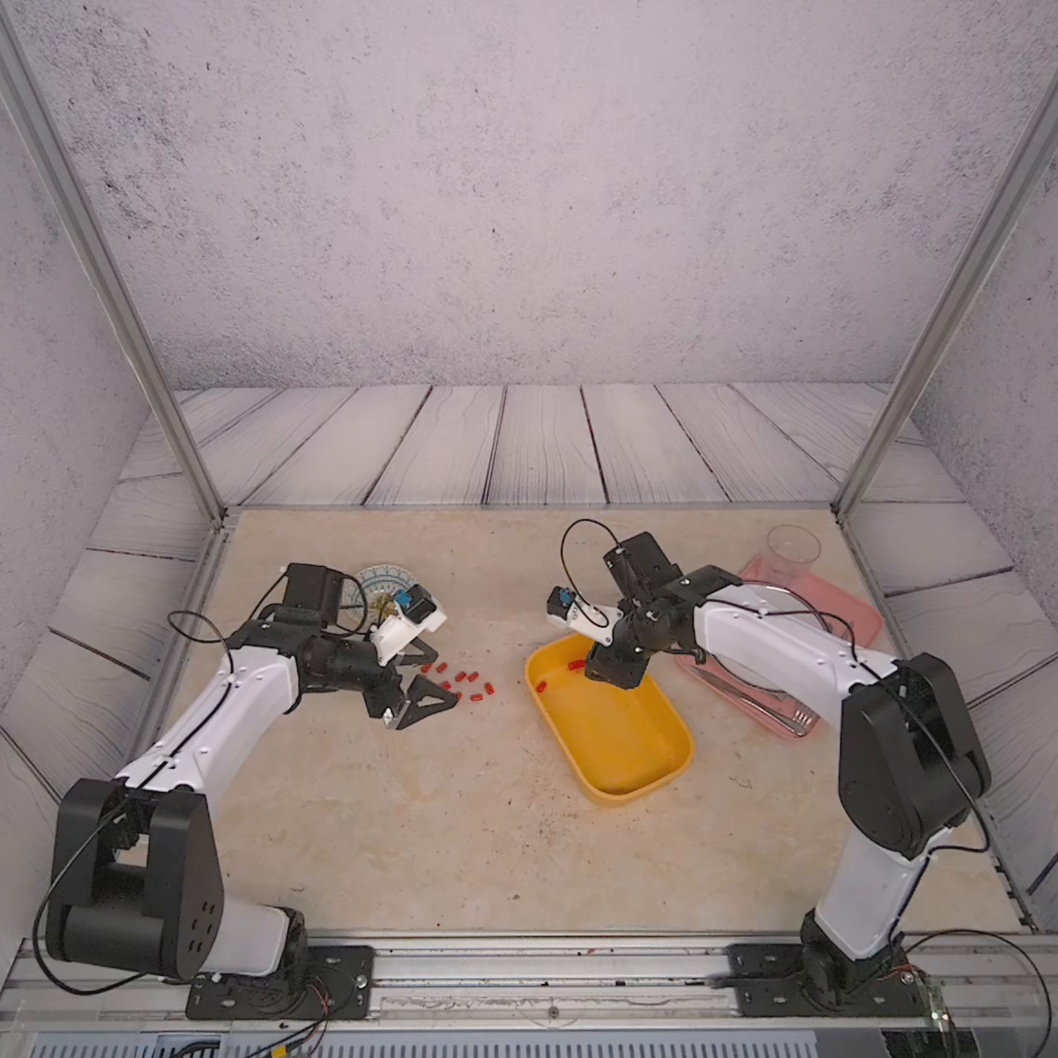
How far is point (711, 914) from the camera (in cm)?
80.2
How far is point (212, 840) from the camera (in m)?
0.450
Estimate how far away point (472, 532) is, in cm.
120.9
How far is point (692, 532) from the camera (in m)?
1.202
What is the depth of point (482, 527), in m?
1.216
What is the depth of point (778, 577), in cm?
109.1
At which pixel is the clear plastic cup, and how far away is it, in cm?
(793, 551), 110.3 cm
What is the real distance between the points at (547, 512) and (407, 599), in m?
0.561
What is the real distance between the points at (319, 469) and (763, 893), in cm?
95.0
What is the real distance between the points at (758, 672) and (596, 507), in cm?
69.2
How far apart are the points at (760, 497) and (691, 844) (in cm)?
68.9
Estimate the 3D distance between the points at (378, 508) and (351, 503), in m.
0.055
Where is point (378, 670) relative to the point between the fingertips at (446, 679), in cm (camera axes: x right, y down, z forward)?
-7.0, -2.4, -7.6
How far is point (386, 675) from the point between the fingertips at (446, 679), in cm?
10.7
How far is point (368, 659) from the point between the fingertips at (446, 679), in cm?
11.8
